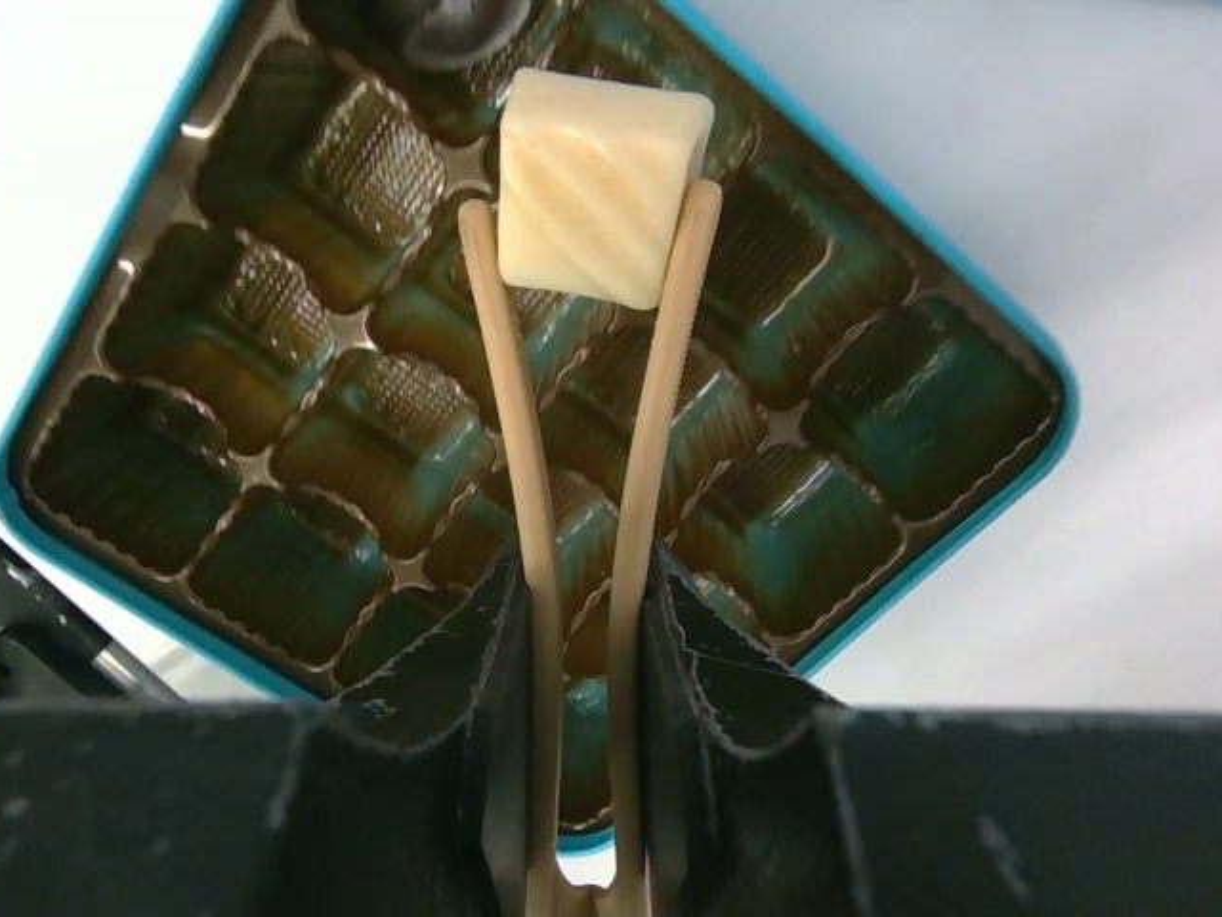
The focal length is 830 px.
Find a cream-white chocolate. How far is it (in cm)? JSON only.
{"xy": [604, 142], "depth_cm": 9.8}
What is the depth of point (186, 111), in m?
0.15
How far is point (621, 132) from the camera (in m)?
0.10
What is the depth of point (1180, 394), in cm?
22.6
